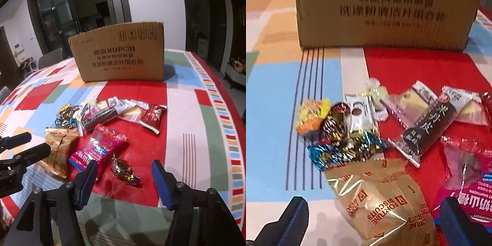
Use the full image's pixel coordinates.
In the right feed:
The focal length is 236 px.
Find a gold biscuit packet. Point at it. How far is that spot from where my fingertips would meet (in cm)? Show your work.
Where the fingertips would meet: at (373, 200), depth: about 13.1 cm
Gold biscuit packet: at (396, 216), depth: about 12.4 cm
Ahead = object depth - fingertip depth = 12.4 - 13.1 = -0.7 cm
Right of the fingertips: about 1.3 cm
Down from the fingertips: about 0.7 cm
Total distance = sqrt(ahead^2 + right^2 + down^2) = sqrt((-0.7)^2 + 1.3^2 + 0.7^2) = 1.6 cm
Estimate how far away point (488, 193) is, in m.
0.156
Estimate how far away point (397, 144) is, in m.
0.190
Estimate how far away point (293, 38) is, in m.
0.306
